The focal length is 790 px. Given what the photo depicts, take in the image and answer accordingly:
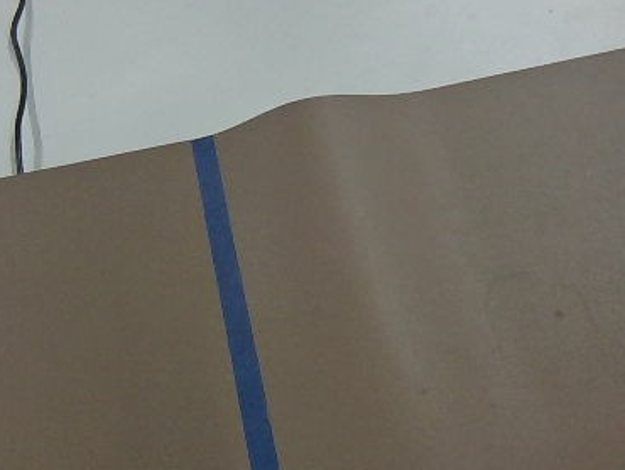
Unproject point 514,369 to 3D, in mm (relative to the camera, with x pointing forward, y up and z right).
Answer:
(292, -50, 75)

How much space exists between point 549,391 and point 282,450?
9.9 cm

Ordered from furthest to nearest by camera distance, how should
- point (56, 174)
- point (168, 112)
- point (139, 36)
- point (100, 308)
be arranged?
point (139, 36) → point (168, 112) → point (56, 174) → point (100, 308)

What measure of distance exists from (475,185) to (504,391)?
0.089 m

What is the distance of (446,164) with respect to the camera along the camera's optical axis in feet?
1.102

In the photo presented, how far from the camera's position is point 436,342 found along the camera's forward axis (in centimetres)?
29.8

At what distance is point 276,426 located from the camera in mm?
285

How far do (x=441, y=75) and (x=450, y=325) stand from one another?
0.236 m

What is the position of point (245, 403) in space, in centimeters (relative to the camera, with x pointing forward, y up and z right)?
(29.0, -6.2, -2.5)

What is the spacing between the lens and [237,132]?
0.347 m

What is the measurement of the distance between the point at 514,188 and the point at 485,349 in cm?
7.3

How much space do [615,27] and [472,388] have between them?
316 millimetres

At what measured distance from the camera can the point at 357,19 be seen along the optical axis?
0.519 meters

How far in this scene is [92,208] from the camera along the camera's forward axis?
0.333 metres

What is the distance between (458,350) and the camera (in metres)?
0.296

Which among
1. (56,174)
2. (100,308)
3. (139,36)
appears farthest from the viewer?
(139,36)

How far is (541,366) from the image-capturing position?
29.2 cm

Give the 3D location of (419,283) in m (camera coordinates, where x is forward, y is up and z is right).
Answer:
(0.310, -0.019, 0.042)

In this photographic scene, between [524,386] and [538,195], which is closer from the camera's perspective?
[524,386]

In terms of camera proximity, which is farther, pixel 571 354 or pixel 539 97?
pixel 539 97

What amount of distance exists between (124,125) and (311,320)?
9.33 inches

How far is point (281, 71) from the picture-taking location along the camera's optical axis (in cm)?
50.0
